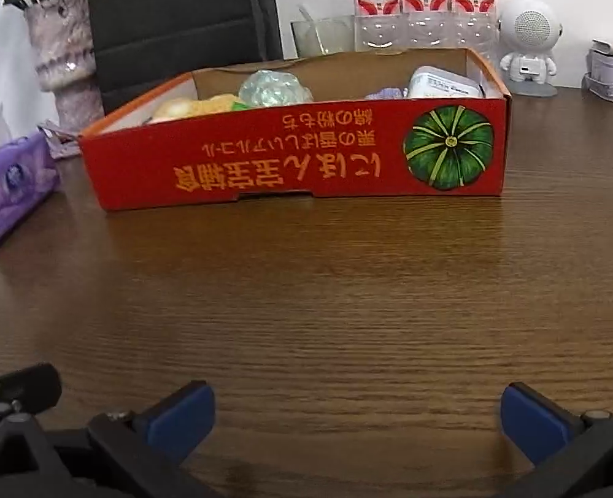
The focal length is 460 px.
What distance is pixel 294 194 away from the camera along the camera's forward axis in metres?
0.334

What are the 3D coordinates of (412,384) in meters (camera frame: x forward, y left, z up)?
(0.173, -0.042, -0.054)

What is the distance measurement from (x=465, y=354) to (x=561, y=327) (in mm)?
49

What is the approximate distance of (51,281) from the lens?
0.290 m

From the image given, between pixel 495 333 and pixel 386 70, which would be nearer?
pixel 495 333

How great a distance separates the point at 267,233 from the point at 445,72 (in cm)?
21.8

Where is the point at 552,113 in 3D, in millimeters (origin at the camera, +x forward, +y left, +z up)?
(449, -274, 160)

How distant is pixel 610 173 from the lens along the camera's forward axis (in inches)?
12.15

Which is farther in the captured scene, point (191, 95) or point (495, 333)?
point (191, 95)

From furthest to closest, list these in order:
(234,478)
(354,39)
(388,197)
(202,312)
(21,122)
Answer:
(21,122)
(354,39)
(388,197)
(202,312)
(234,478)

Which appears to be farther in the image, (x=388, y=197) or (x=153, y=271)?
(x=388, y=197)

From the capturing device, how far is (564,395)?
0.151 m

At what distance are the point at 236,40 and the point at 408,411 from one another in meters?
0.508

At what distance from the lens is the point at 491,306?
20.3 cm

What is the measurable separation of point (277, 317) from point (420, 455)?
0.101 meters

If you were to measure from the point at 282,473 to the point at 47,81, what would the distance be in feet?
2.269

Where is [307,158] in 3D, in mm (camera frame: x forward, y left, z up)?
(303, 0, 61)

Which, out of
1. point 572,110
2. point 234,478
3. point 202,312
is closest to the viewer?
point 234,478

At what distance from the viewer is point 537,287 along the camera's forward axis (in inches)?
8.22

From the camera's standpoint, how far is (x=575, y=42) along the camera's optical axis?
0.523 meters

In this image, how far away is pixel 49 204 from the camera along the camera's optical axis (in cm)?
42.4

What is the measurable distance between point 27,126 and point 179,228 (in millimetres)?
730

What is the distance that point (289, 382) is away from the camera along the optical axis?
0.606 feet
